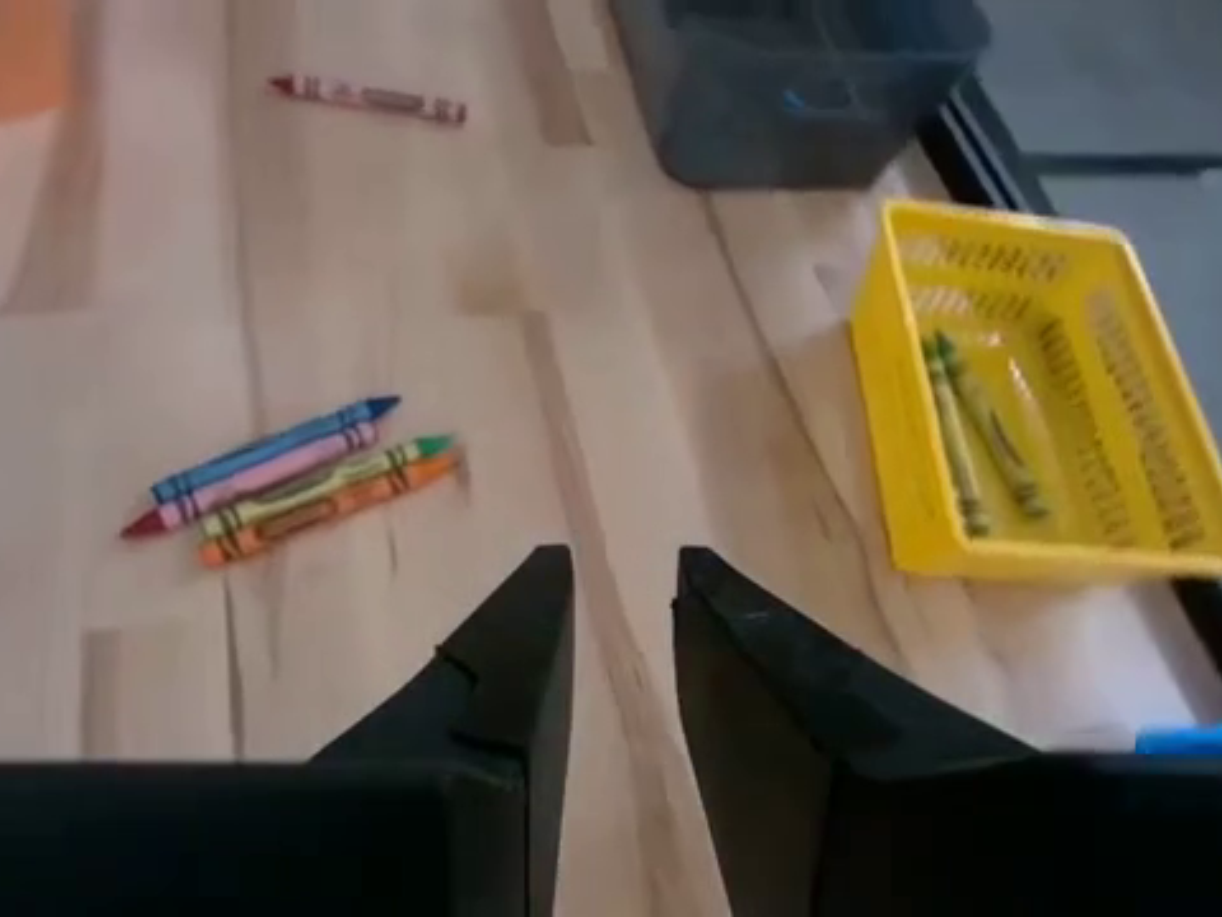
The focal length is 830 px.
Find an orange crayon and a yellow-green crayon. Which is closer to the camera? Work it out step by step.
Orange crayon: pixel (416, 475), depth ~ 29.9 cm
Yellow-green crayon: pixel (986, 421), depth ~ 34.7 cm
Comparison: 29.9 < 34.7
Closer: orange crayon
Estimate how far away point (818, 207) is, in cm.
40.6
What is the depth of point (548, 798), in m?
0.074
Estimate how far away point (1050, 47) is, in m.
2.046
